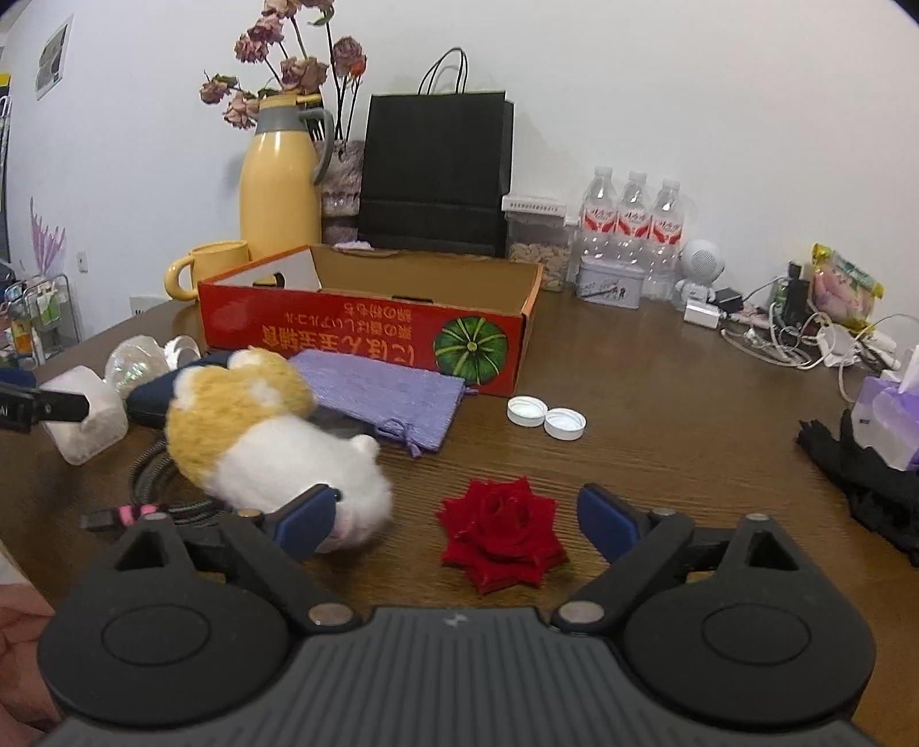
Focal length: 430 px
The red fabric rose at pixel (500, 532) and the purple drawstring pouch at pixel (385, 397): distance? Use m.
0.148 m
Which one's nearer, the red cardboard box or the plush toy?
the plush toy
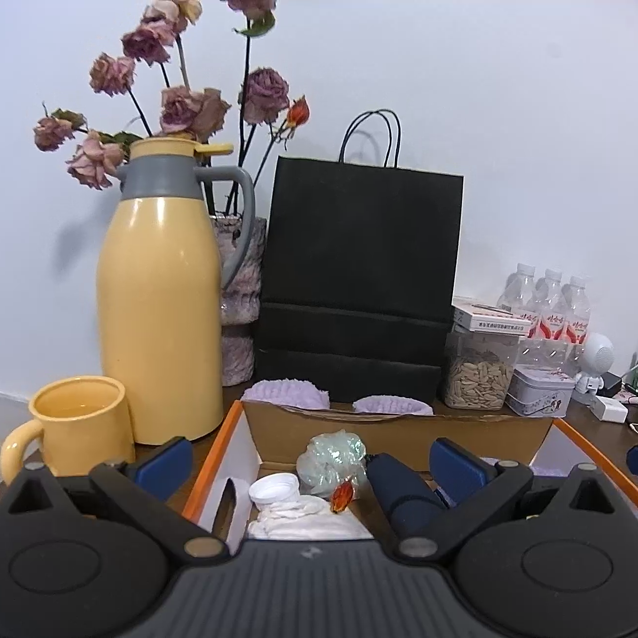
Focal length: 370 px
The yellow jug at pixel (160, 313) and the white cap at pixel (273, 490): distance? Use m.
0.189 m
Which one's nearer, the open cardboard box or the tin?
the open cardboard box
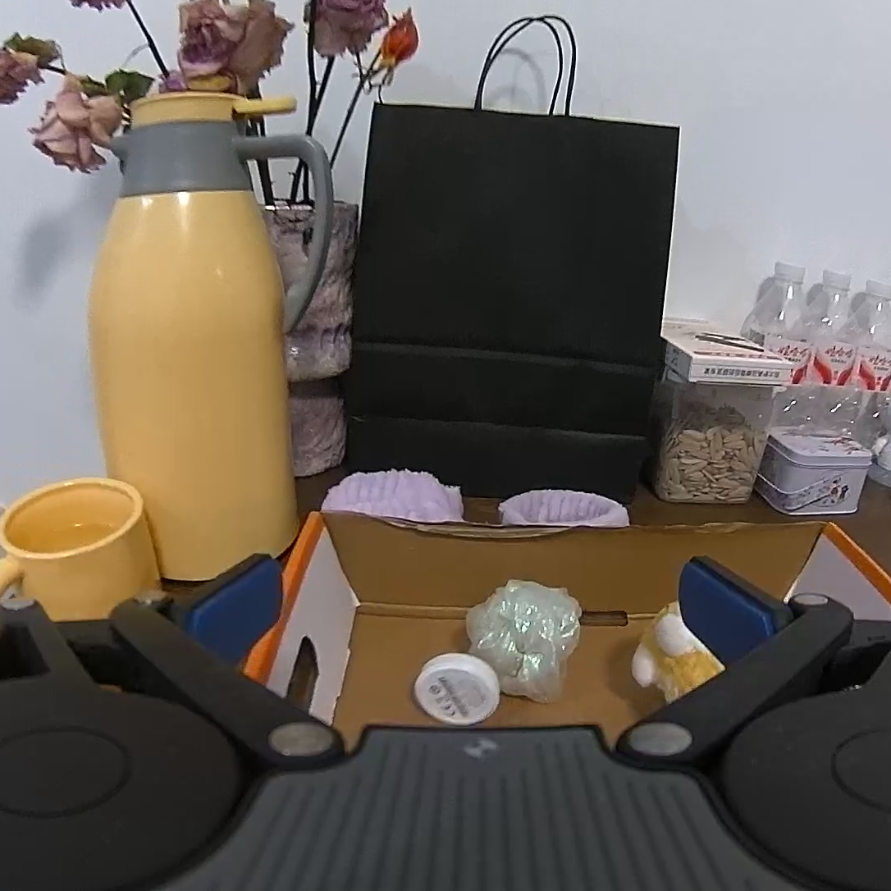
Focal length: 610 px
The black paper bag at pixel (511, 309) and the yellow-and-white plush toy at pixel (671, 658): distance? Use m.
0.310 m
Which one's nearer, the open cardboard box or the yellow-and-white plush toy?
the yellow-and-white plush toy
